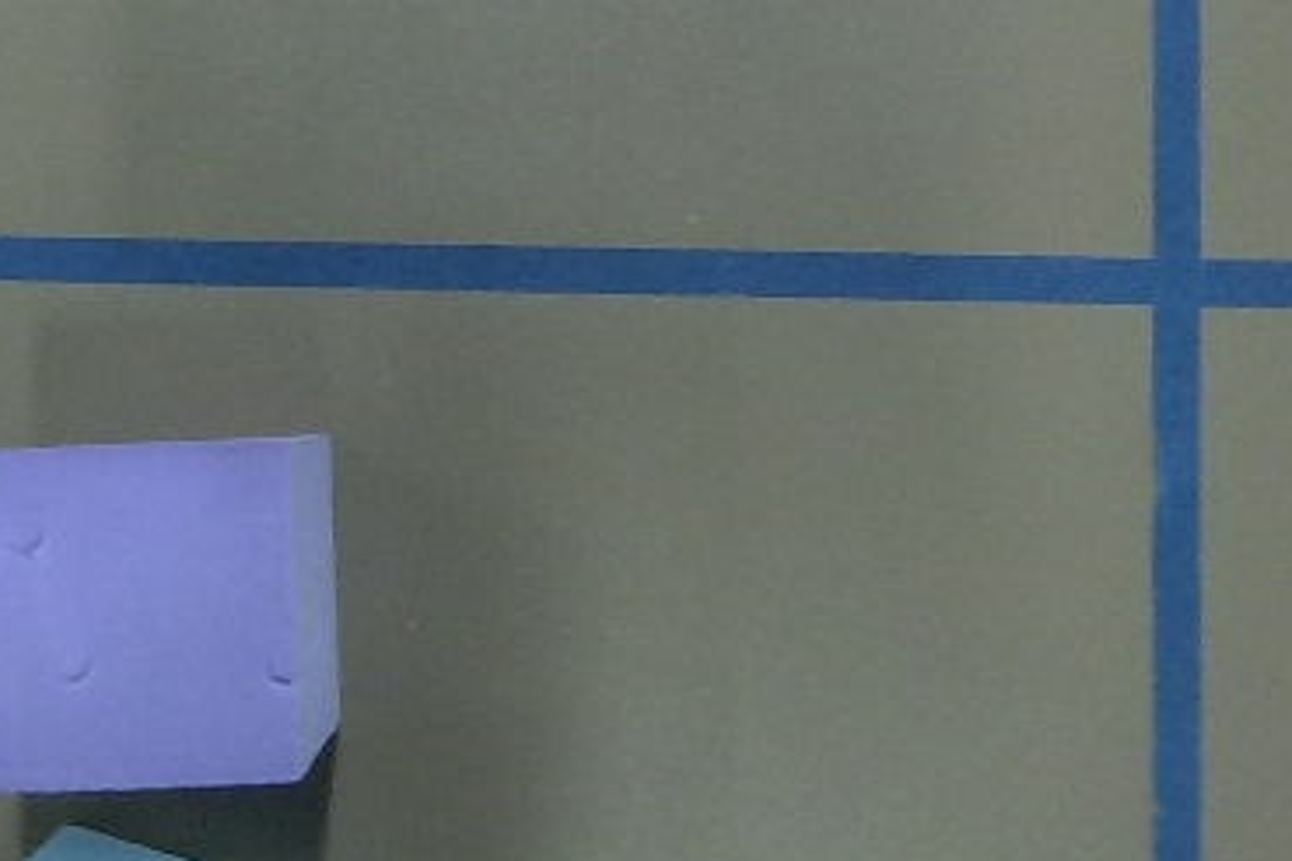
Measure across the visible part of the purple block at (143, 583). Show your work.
Physical span ≈ 6.0 cm
Edge pixels: (139, 444), (150, 784)
Span in the image = √((150 - 139)² + (784 - 444)²) = 340 px
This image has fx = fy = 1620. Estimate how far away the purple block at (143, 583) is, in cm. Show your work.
Depth = focal length · physical span / span in the image = 1620 · 6.0 / 340 = 28.6 cm
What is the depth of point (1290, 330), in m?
0.347
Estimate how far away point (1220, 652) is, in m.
0.341
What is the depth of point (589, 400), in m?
0.351
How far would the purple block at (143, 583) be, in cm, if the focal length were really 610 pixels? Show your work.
Depth = focal length · physical span / span in the image = 610 · 6.0 / 340 = 10.8 cm
